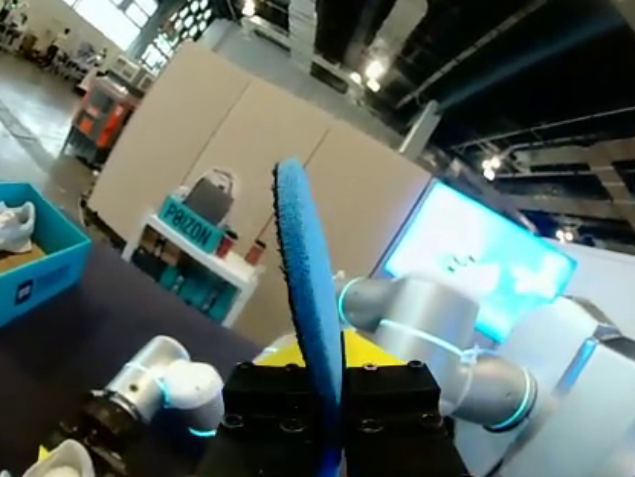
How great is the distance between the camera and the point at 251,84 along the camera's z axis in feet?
7.508

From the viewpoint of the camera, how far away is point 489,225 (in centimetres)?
171.2

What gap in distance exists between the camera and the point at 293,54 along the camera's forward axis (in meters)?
7.010

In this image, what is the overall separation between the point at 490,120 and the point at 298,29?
4.595 meters

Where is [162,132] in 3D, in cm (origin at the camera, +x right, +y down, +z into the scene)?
(-129.1, -84.3, 234.3)

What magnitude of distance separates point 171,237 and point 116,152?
1.328 m

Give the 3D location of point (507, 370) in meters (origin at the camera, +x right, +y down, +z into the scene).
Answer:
(0.281, 0.207, 0.398)

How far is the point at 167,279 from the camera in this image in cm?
182.9

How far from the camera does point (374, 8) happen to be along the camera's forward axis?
4.493 meters

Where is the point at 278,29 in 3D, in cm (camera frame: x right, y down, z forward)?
(-100.0, -495.0, 654.0)

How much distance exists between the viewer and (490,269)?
5.502 feet

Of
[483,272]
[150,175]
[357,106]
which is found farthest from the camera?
[357,106]

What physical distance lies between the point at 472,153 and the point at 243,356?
716.8 centimetres

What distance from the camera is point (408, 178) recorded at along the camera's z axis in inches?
84.90

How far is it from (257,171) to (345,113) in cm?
583.7

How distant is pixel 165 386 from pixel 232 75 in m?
2.429

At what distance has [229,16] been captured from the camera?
6826mm

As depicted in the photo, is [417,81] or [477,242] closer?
[477,242]

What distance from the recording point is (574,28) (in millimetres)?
2393

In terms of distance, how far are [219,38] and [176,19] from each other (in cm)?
134.8

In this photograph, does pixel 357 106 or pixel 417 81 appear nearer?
pixel 417 81

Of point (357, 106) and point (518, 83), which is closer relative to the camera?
point (518, 83)

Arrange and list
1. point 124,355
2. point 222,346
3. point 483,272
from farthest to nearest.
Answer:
point 483,272
point 222,346
point 124,355
